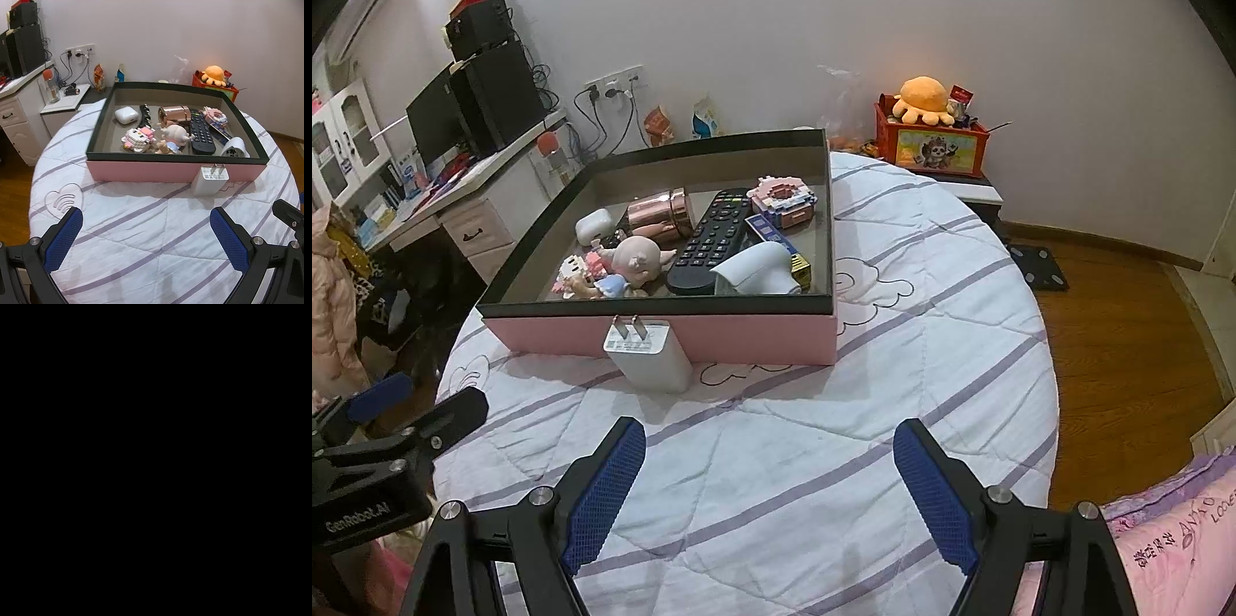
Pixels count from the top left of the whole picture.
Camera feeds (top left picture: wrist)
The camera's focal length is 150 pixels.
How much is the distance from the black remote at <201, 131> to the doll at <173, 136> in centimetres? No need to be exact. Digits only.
7
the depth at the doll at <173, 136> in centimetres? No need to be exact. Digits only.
24
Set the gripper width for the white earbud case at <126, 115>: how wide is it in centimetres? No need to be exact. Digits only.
4
